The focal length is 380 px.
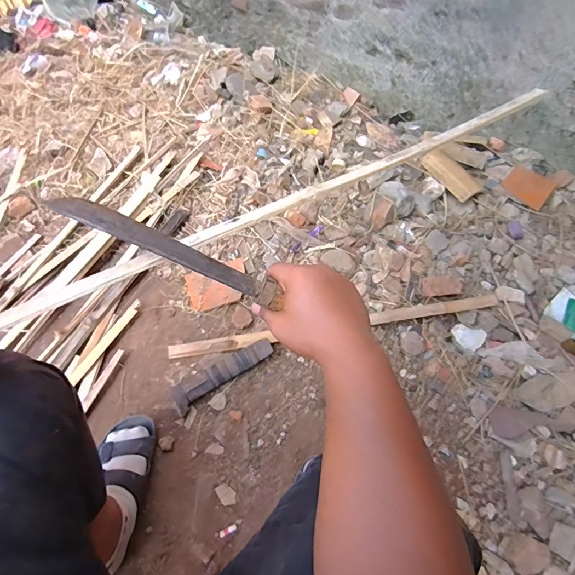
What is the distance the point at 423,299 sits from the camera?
0.950 metres

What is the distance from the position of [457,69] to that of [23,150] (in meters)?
1.341

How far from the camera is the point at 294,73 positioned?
1385mm

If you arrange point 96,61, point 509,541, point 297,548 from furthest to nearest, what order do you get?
point 96,61 → point 509,541 → point 297,548

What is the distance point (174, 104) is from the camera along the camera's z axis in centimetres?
127.0

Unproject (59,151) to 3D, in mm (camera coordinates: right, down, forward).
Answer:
(-706, -420, 1178)

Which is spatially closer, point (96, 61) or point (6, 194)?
point (6, 194)

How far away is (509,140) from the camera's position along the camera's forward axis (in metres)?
1.216

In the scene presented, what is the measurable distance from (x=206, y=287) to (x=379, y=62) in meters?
0.954

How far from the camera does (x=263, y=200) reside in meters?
1.033

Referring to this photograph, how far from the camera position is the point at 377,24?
3.882 feet

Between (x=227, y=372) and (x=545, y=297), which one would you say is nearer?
(x=227, y=372)

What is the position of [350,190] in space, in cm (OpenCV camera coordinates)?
(18.2, -28.1, 110.0)

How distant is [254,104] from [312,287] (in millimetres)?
1092

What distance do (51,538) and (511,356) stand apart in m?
0.907

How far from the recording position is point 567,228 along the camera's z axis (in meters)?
1.082

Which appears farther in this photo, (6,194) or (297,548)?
(6,194)

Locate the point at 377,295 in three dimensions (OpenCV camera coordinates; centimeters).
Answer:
(23.0, 2.2, 96.8)

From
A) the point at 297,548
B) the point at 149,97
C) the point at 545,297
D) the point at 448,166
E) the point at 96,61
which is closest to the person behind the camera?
the point at 297,548

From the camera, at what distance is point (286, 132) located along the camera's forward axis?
124.8 centimetres

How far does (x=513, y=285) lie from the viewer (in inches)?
38.70

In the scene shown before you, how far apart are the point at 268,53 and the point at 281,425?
4.402ft

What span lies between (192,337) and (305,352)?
588 mm
